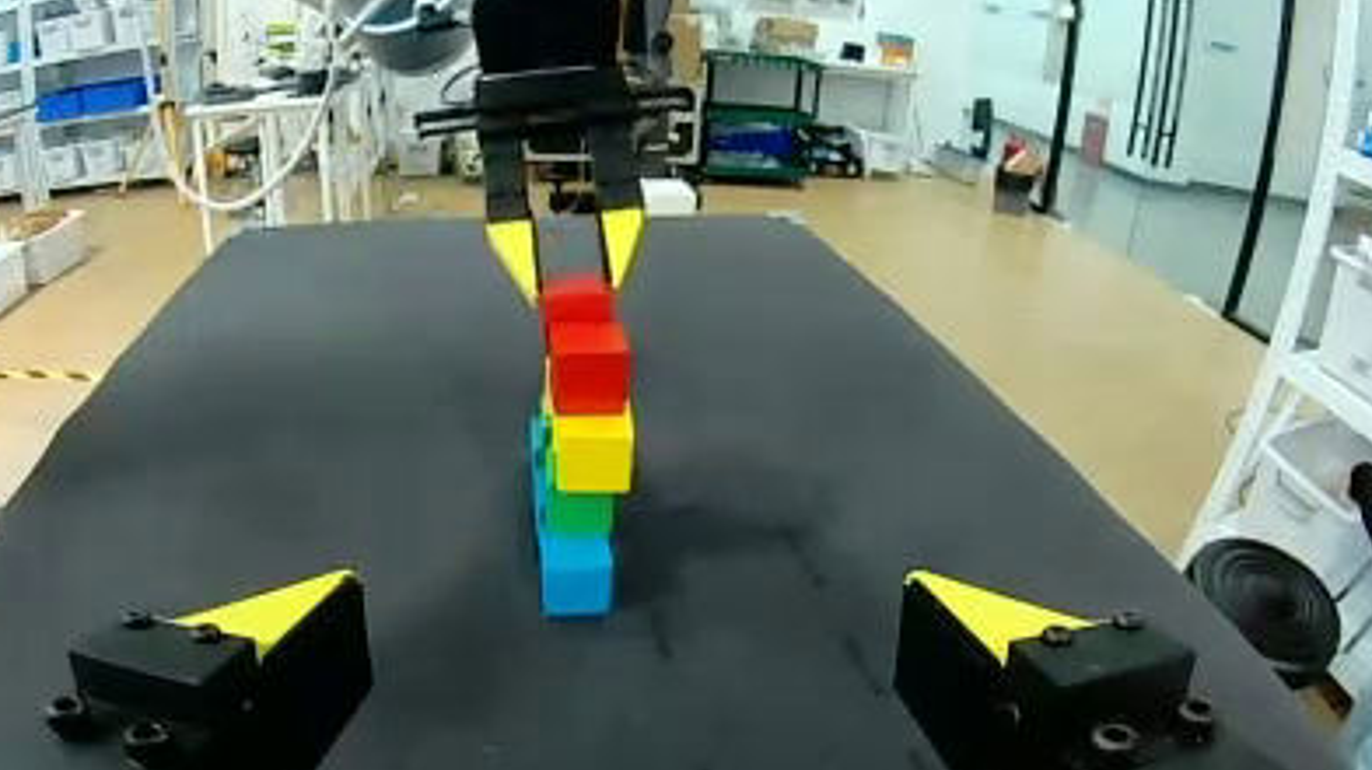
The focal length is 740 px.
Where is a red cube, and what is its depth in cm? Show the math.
Pixel: (586, 348)
Endpoints: (589, 323), (589, 414)
Apparent size = 414 − 323 = 91 px
Actual size ≈ 3.7 cm
Depth = focal length × actual size / apparent size = 740 × 3.7 / 91 = 30.1 cm
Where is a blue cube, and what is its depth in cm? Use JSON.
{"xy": [579, 561], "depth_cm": 30.7}
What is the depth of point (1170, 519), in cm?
152.8
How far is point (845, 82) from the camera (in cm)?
465.2
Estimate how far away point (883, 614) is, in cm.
32.0
